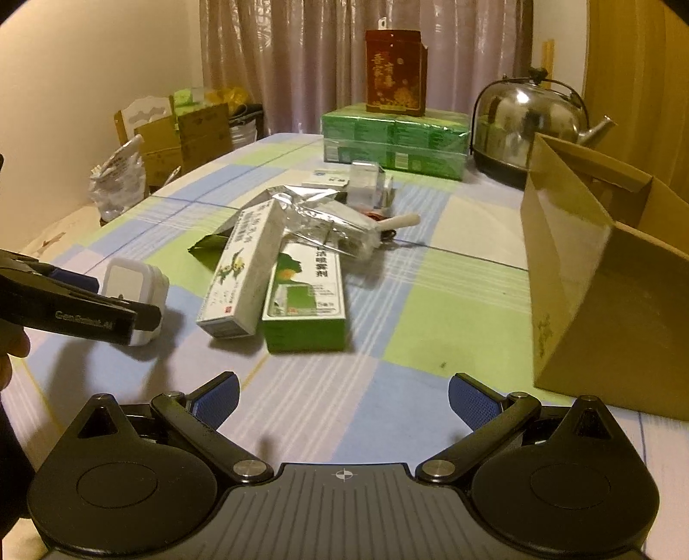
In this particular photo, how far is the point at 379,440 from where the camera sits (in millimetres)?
172

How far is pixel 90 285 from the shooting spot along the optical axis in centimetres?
20.5

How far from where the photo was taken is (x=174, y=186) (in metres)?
0.51

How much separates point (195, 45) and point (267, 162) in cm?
170.8

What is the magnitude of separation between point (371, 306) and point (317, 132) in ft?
4.94

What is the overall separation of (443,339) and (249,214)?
0.639 ft

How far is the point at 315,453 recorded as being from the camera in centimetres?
16.5

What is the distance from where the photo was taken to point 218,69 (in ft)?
4.88

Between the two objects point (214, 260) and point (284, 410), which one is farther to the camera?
point (214, 260)

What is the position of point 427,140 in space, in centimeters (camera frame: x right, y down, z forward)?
(14.1, -26.2, 47.8)

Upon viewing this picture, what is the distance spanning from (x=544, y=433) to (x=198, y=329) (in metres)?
0.24

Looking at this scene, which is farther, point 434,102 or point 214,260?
point 434,102

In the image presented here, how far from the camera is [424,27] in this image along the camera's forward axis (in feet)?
3.43

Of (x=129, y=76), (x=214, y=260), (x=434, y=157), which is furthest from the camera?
(x=129, y=76)

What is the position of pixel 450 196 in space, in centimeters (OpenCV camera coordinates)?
(16.3, -15.4, 45.3)

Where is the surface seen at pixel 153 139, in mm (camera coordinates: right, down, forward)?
(-760, -636, 1018)

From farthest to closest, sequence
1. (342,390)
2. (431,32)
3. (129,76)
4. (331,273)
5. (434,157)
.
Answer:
(129,76) → (431,32) → (434,157) → (331,273) → (342,390)

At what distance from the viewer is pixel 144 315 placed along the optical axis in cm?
18.4

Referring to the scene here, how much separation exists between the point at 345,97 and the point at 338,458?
5.186 feet

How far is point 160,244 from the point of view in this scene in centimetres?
35.2

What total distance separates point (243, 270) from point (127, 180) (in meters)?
1.14

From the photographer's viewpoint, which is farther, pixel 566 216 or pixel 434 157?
pixel 434 157

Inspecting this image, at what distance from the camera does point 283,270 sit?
0.25 meters
